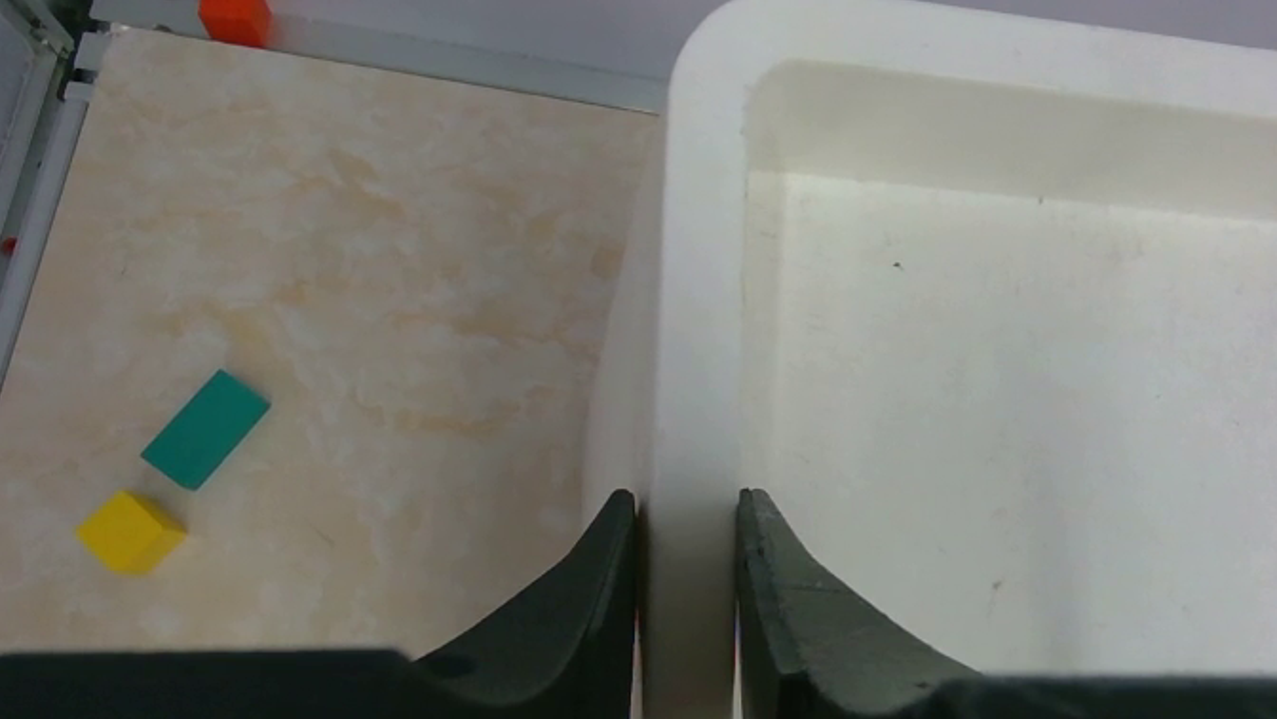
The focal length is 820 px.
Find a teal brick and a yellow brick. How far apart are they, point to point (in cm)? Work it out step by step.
Teal brick: pixel (225, 408), depth ≈ 36.7 cm
Yellow brick: pixel (130, 535), depth ≈ 33.6 cm
Gap in the image plane ≈ 5.7 cm
Depth gap = 36.7 − 33.6 = 3.1 cm
Total distance = √(gap in the image plane² + depth gap²) = √(5.7² + 3.1²) = 6.5 cm
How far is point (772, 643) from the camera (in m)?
0.081
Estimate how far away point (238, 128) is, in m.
0.409
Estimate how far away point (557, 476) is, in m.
0.395
